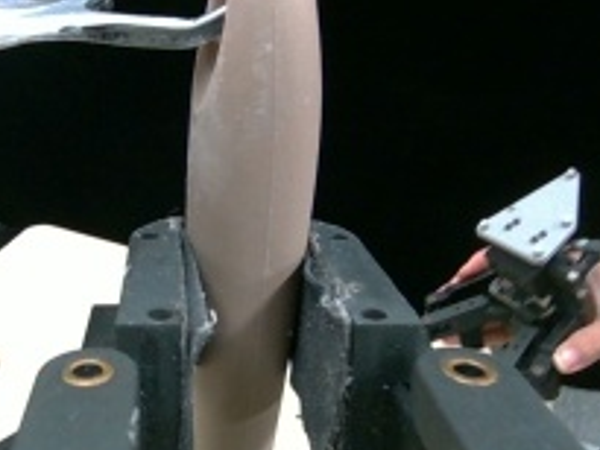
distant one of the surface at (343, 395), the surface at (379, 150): the surface at (379, 150)
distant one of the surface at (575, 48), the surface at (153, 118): the surface at (153, 118)
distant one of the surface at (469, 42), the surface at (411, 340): the surface at (469, 42)
